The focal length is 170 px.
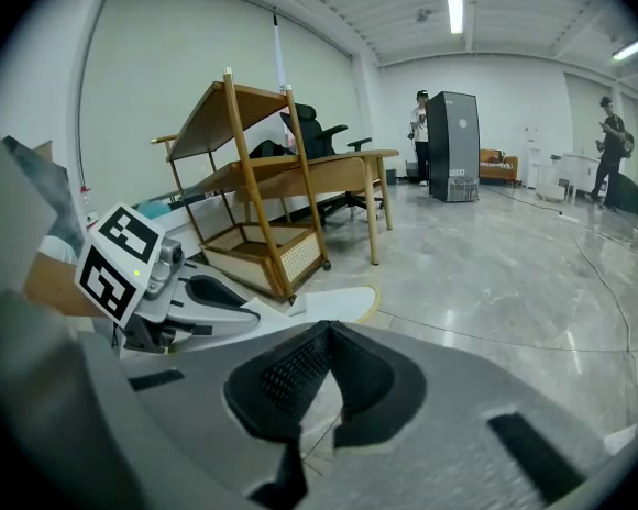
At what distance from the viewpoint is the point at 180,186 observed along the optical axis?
75.0cm

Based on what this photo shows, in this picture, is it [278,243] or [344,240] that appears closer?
[278,243]

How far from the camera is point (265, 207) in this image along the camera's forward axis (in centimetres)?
128.6

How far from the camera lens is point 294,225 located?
763mm

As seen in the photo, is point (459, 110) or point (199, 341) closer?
point (199, 341)

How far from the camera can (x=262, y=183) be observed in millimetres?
799

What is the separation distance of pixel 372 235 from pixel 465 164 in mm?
1456

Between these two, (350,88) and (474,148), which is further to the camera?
(350,88)

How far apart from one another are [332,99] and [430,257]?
256.9 centimetres

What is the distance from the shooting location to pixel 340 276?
67.3 cm

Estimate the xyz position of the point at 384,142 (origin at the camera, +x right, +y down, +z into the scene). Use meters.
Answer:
(1.359, -2.361, 2.879)

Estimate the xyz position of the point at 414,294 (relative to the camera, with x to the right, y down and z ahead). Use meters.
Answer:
(0.312, 0.135, 0.499)

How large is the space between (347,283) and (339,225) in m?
0.692

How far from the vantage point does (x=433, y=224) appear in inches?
37.08

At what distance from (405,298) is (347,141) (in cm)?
263.2

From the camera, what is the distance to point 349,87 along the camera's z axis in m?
2.026

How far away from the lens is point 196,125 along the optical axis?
0.416m

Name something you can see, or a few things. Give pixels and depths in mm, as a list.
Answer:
- slipper (345, 299): 259 mm
